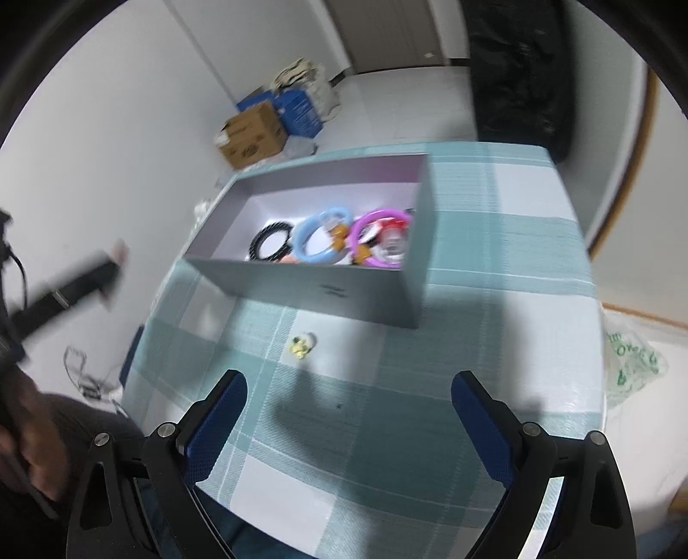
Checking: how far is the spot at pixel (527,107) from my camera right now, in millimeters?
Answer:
Approximately 235 mm.
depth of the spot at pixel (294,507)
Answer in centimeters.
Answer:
About 12.5 cm.
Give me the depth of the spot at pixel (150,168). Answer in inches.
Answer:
It's about 29.0 in away.
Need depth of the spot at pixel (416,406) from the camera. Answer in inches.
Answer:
It's 5.4 in away.
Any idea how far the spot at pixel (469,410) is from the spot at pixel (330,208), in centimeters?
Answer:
roughly 19.5 cm
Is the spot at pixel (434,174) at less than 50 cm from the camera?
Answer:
yes
